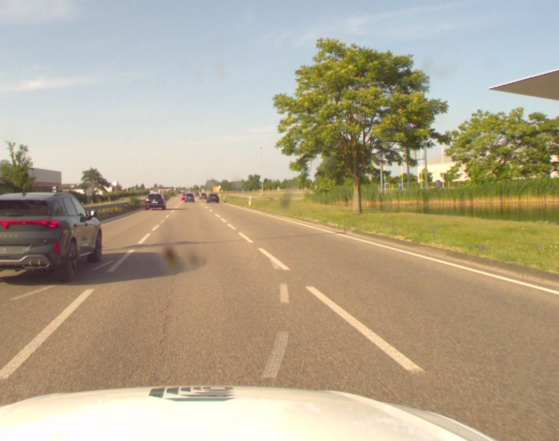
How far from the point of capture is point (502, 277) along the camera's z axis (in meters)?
10.0

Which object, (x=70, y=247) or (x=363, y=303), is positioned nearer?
(x=363, y=303)

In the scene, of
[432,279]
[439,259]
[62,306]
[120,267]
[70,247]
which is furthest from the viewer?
[439,259]

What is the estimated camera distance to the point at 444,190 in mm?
63755

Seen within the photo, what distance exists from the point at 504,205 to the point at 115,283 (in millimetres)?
58863

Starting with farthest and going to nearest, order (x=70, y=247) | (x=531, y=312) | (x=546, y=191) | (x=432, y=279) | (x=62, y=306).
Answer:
1. (x=546, y=191)
2. (x=432, y=279)
3. (x=70, y=247)
4. (x=531, y=312)
5. (x=62, y=306)

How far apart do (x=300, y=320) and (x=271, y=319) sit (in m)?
0.36

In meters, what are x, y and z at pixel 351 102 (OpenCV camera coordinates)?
(4.27, -7.42, 33.67)

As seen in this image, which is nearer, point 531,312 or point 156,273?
point 531,312

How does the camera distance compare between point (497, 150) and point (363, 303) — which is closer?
point (363, 303)

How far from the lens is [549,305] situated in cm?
773

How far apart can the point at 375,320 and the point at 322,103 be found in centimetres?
2849

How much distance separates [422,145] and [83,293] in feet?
111

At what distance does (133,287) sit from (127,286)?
0.50ft

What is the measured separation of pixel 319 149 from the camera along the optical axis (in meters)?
36.4

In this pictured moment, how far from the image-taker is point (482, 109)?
71913 millimetres

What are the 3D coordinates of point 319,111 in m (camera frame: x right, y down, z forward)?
(2.25, -6.76, 32.88)

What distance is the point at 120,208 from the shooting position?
43.4 metres

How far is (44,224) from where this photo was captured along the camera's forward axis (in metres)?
7.18

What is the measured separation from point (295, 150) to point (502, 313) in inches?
1138

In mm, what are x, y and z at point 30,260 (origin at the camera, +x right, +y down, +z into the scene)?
(-3597, 589, 6914)

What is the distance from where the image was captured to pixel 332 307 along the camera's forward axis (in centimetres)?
714

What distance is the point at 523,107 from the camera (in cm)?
6853
